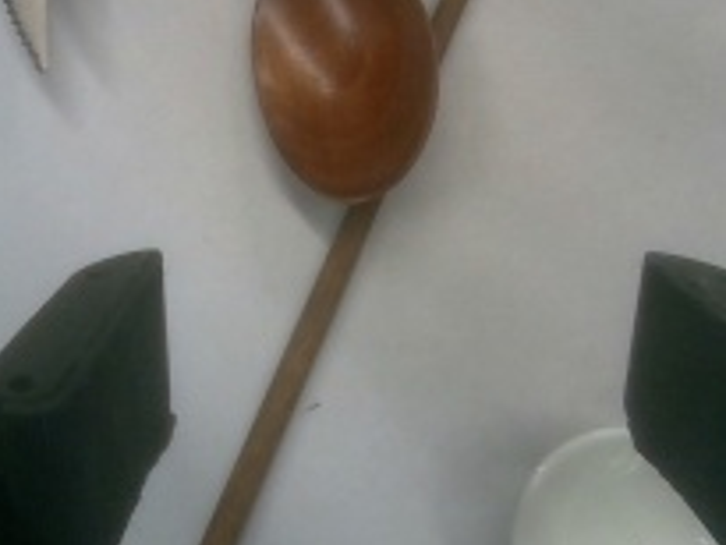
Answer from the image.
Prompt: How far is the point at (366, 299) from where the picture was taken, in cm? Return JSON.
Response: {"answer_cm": 17.2}

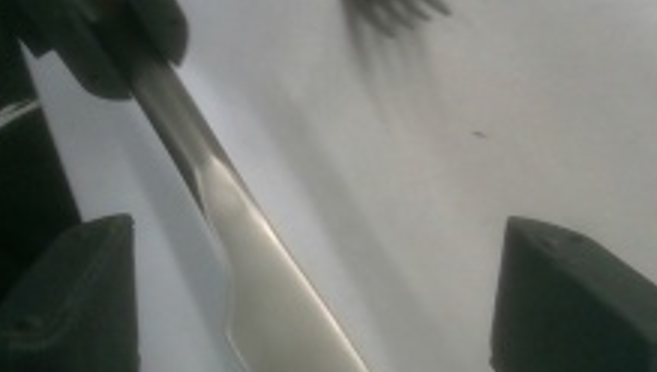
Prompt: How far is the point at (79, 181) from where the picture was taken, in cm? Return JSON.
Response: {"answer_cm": 19.8}

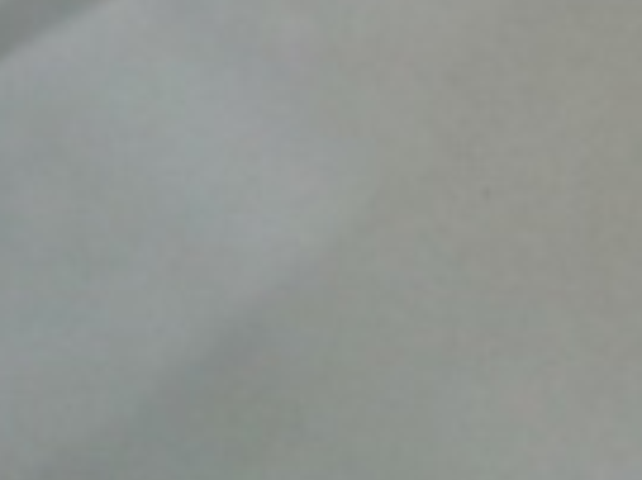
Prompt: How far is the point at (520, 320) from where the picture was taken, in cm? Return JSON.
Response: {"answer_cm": 21.7}

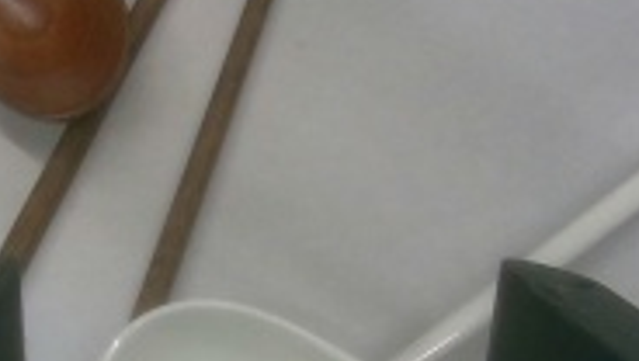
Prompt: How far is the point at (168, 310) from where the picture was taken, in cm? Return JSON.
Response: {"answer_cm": 14.7}

